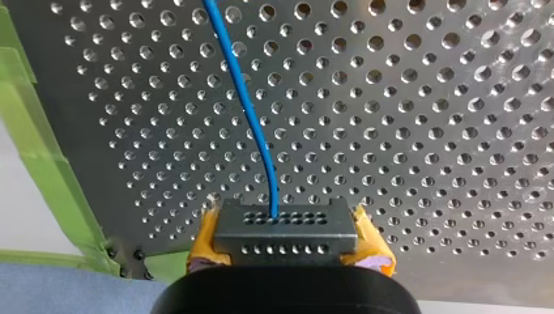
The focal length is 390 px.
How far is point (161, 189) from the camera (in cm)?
32.2
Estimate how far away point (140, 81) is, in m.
0.263
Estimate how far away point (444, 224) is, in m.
0.300
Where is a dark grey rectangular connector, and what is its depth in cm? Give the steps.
Pixel: (305, 238)
Edges: (216, 233), (355, 231)
Apparent size = √((355 − 216)² + (233 − 231)²) = 139 px
Physical size ≈ 4.0 cm
Distance from the camera = focal length × physical size ÷ apparent size = 390 × 4.0 ÷ 139 = 11.2 cm
